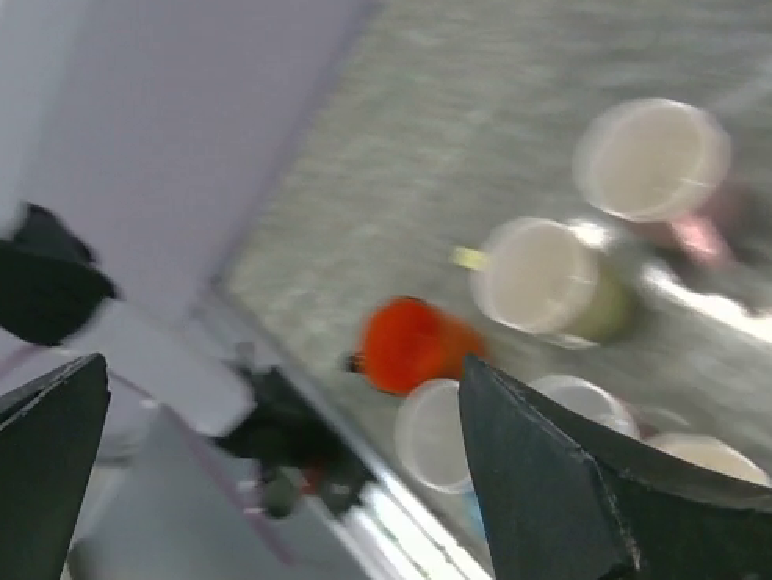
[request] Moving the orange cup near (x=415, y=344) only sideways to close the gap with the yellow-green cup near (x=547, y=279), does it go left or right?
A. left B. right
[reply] B
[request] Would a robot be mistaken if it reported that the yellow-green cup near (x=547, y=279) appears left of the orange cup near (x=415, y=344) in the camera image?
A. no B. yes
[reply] B
